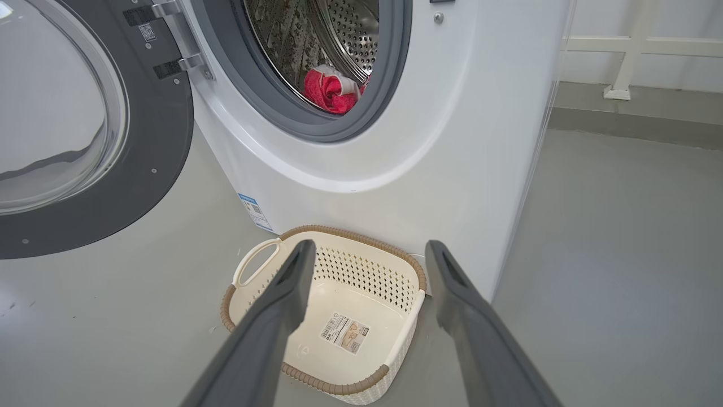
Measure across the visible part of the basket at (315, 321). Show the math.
True span ~ 24.3 cm
Opposite edges: (291, 376), (356, 234)
Apparent span = sqrt((356 - 291)**2 + (376 - 234)**2) = 156 px
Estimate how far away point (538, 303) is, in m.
0.498
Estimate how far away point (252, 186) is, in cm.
60.4
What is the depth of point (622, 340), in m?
0.429
